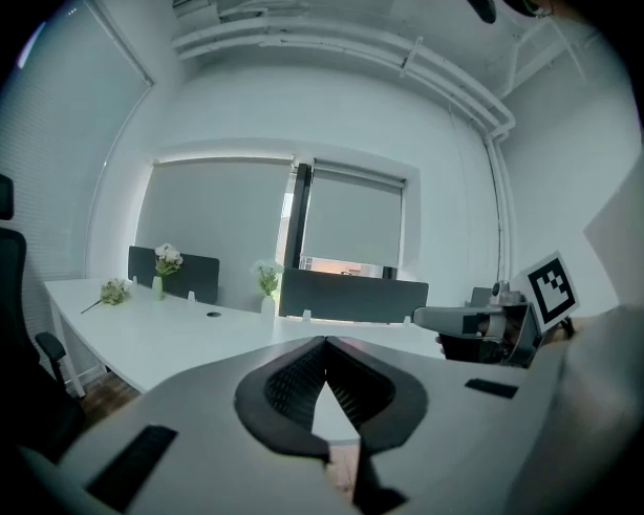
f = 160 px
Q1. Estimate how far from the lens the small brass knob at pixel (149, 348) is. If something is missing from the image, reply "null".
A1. null

Q2. Point to any white-and-green flowers. If something is missing from the image, reply "null".
A2. (267, 276)

